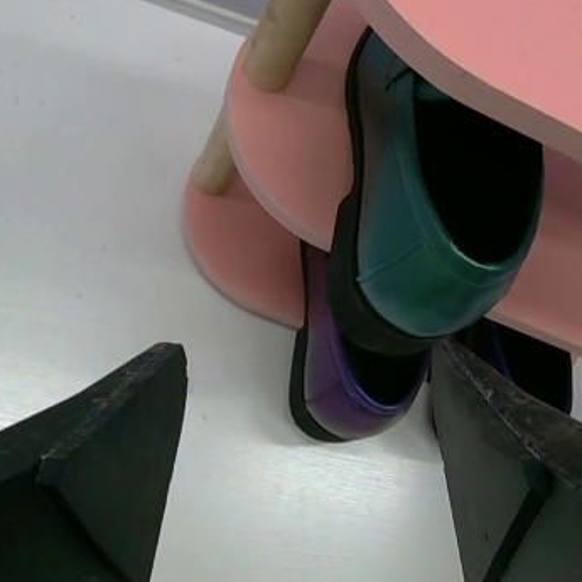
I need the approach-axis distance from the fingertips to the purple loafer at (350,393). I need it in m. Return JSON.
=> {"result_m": 0.136}
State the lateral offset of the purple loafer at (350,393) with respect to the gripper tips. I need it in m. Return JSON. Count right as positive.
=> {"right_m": 0.017}
